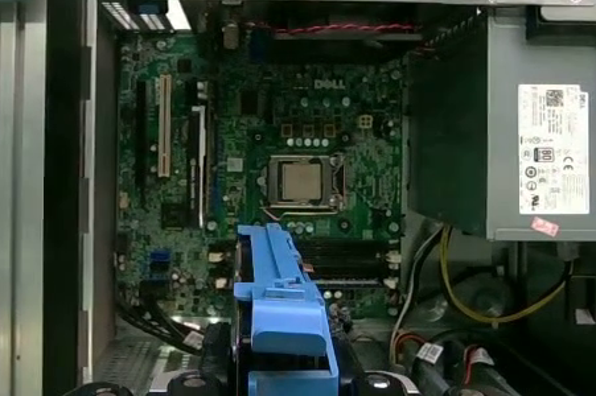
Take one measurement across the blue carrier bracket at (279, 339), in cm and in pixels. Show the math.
Actual size ≈ 1.9 cm
Edge pixels: (252, 342), (329, 334)
Size in pixels = √((329 − 252)² + (342 − 334)²) = 77 px
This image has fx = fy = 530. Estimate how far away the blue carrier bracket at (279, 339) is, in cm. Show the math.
Distance = focal length × actual size ÷ size in pixels = 530 × 1.9 ÷ 77 = 13.1 cm
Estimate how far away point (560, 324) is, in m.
0.389
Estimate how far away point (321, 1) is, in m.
0.297
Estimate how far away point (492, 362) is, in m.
0.389
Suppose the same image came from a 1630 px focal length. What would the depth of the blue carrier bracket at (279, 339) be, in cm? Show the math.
Distance = focal length × actual size ÷ size in pixels = 1630 × 1.9 ÷ 77 = 40.2 cm
